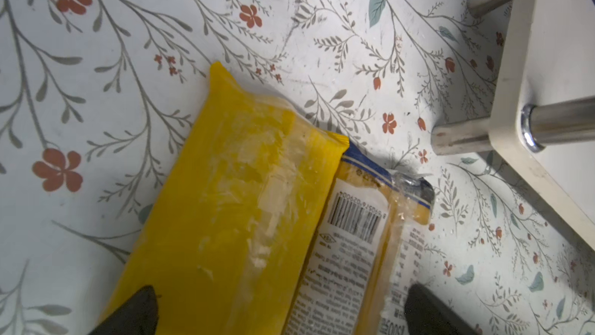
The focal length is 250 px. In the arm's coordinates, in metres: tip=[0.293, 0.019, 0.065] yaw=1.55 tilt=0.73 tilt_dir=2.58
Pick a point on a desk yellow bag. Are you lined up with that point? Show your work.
Desk yellow bag: pixel (219, 252)
Spot straight below the gripper: (256, 281)
Error right in the picture ≈ -0.017 m
Error up in the picture ≈ 0.013 m
Picture right, in the arm's axes = (cos(yaw), sin(yaw)) = (cos(1.55), sin(1.55)) = (0.021, 1.000)
Picture up, in the arm's axes = (-sin(yaw), cos(yaw)) = (-1.000, 0.021)
Move = error right × picture right + error up × picture up = -0.017 × (0.021, 1.000) + 0.013 × (-1.000, 0.021) = (-0.013, -0.017) m
Goal = tip + move = (0.293, 0.019) + (-0.013, -0.017) = (0.280, 0.002) m
Distance to move = √((-0.013)² + (-0.017)²) = 0.021 m
Lined up (within 0.02 m)? 0.021 ≥ 0.02, so no
